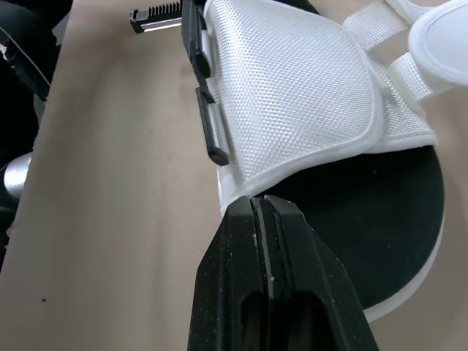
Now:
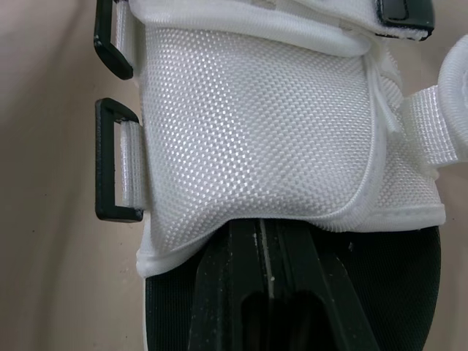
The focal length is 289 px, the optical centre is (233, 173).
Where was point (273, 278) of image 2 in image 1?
on the gripper
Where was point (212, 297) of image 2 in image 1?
on the gripper
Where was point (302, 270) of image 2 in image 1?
on the gripper
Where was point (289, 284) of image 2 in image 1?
on the gripper
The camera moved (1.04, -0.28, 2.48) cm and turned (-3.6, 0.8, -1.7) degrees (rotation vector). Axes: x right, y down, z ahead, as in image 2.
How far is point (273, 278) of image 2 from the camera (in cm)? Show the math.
Same point in image 1: it moves with the camera, so can't triangulate
Depth ≈ 5.8 cm
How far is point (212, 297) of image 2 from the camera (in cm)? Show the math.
Same point in image 1: it moves with the camera, so can't triangulate
Depth ≈ 5.7 cm
